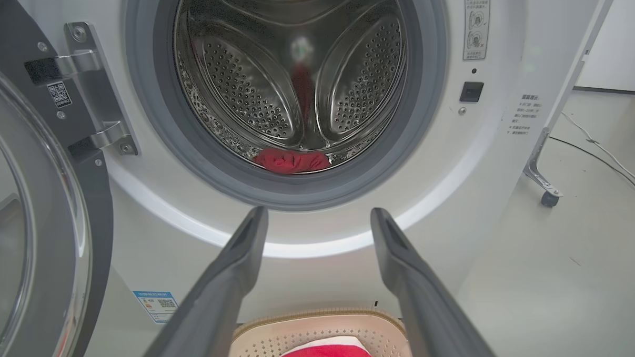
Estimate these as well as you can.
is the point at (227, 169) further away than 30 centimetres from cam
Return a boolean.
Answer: true
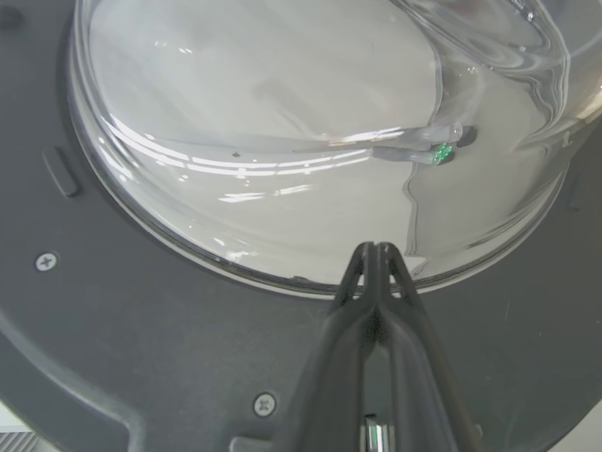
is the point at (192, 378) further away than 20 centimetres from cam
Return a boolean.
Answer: false
